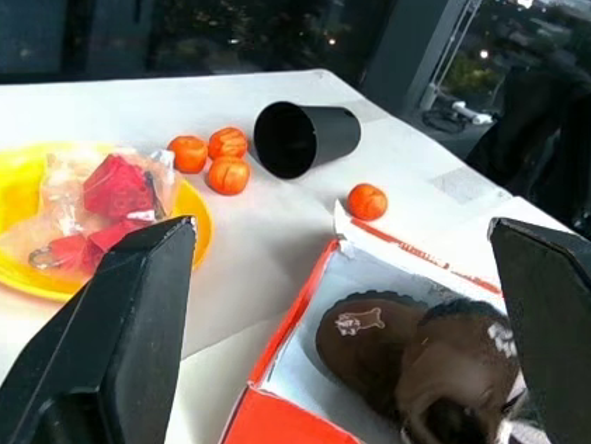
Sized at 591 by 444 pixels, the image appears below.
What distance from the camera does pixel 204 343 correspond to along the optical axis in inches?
14.93

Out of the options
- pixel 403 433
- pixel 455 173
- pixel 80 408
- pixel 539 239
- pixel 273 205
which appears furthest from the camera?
pixel 455 173

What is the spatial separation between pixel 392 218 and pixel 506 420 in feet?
1.131

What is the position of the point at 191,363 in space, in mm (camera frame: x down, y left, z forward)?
(90, 66, 358)

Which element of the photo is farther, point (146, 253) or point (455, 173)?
point (455, 173)

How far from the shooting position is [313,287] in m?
0.367

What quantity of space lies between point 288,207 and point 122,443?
0.492m

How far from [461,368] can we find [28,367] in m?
0.260

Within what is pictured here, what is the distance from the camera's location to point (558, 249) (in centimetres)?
8.3

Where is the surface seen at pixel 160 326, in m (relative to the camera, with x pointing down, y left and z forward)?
(0.015, 0.019, 0.080)

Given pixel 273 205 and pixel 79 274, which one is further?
pixel 273 205

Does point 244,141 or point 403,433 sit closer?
point 403,433

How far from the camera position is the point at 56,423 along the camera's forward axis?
6.1 centimetres

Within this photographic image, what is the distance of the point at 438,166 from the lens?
0.759 metres

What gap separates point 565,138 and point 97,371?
116.0 cm

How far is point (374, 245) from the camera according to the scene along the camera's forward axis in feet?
1.301

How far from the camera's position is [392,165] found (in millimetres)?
718

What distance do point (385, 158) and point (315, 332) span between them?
388 millimetres

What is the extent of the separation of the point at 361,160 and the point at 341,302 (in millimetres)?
350

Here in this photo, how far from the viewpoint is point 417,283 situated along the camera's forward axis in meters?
0.381

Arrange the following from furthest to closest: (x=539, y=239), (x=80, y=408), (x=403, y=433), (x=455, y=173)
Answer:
(x=455, y=173), (x=403, y=433), (x=539, y=239), (x=80, y=408)

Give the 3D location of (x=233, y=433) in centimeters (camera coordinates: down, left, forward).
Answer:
(10.4, 3.0, 27.5)

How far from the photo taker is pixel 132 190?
1.356ft
